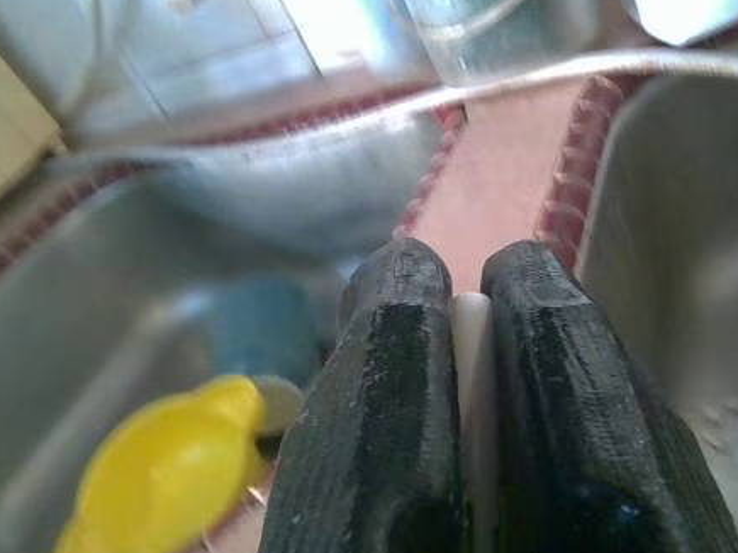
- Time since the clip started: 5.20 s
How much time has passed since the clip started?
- 5.20 s have passed since the clip started.
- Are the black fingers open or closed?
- Closed
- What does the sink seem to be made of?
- The sink seems to be made of stainless steel.
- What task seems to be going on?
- The gripper seems to be moving a thin pale object at a kitchen sink.
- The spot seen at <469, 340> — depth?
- I'd estimate 8.0 centimeters.
